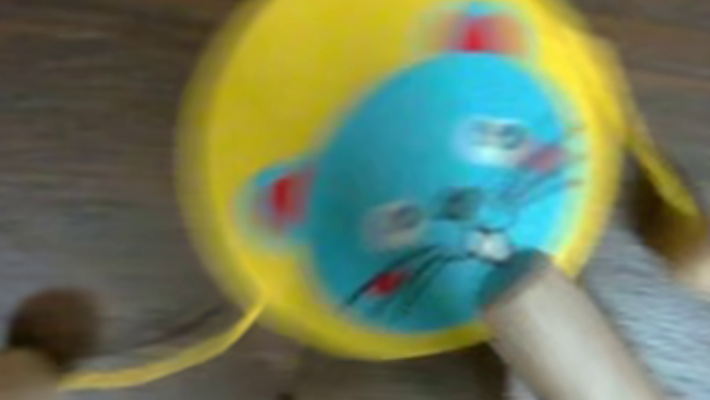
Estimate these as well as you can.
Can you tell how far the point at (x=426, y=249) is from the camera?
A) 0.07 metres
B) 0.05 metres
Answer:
A)
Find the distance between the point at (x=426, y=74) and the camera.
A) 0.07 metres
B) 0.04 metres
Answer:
A)
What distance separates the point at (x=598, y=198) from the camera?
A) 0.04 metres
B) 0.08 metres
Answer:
B)
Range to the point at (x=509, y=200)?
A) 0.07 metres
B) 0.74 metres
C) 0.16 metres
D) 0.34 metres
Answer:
A)
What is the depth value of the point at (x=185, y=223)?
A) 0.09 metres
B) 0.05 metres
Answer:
A)
